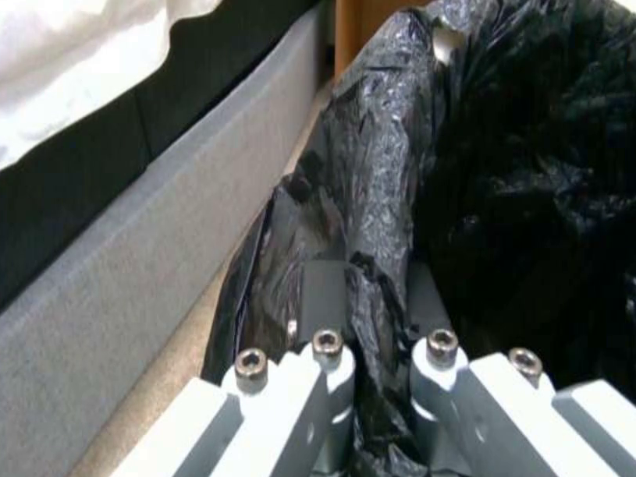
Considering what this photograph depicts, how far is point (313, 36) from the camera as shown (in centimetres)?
103.9

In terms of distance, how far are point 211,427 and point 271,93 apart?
0.75m

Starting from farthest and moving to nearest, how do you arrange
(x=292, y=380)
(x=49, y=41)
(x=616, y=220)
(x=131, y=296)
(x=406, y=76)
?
(x=131, y=296)
(x=49, y=41)
(x=616, y=220)
(x=406, y=76)
(x=292, y=380)

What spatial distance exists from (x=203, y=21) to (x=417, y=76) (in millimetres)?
541

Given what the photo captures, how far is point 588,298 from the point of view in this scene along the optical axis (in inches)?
7.95

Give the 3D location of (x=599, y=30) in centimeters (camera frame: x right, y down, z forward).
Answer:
(11.7, -6.5, 15.7)

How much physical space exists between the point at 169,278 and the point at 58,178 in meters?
0.19

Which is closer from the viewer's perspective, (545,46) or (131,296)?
(545,46)

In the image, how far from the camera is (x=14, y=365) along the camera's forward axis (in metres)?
0.35

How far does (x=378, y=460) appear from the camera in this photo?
9.1 centimetres

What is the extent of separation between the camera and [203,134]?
23.66 inches

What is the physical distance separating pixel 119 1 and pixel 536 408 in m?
0.39

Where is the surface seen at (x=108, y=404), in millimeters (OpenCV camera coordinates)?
(-258, 153, 467)

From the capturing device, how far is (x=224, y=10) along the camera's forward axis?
2.118 ft

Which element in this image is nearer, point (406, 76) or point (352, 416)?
point (352, 416)

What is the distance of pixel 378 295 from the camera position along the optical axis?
0.341 ft

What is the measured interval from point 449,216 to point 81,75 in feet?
1.04

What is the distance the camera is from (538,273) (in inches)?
8.06

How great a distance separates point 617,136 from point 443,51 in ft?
0.31

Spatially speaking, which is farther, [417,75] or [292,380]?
[417,75]

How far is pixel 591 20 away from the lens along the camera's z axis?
0.512 feet

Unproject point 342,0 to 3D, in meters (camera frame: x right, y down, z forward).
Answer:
(0.067, -0.471, 1.015)

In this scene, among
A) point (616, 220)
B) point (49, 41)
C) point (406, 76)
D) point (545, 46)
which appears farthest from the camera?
point (49, 41)
